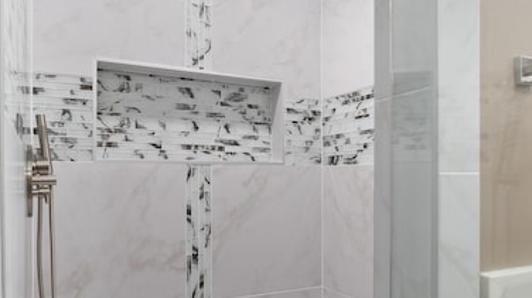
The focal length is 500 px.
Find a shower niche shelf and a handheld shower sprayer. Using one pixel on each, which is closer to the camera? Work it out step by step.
Shower niche shelf: at (184, 115), depth ≈ 193.9 cm
Handheld shower sprayer: at (44, 197), depth ≈ 124.9 cm
Compare the depths: 124.9 < 193.9
Closer to the camera: handheld shower sprayer
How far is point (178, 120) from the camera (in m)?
1.929
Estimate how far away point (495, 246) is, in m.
1.010
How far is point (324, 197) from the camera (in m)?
2.132
